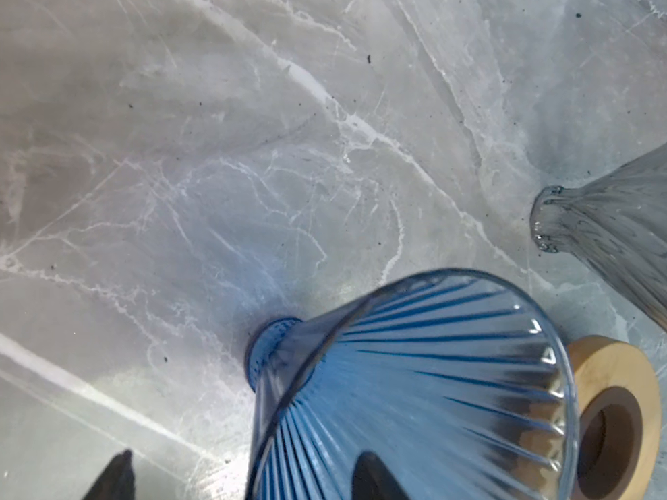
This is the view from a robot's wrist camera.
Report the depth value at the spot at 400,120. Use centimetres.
19.5 centimetres
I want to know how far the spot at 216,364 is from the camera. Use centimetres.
16.3 centimetres
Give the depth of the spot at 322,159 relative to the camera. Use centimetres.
17.7 centimetres
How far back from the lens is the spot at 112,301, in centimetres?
13.9 centimetres
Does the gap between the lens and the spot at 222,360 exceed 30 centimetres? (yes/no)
No
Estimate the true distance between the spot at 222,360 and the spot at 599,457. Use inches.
8.5 inches
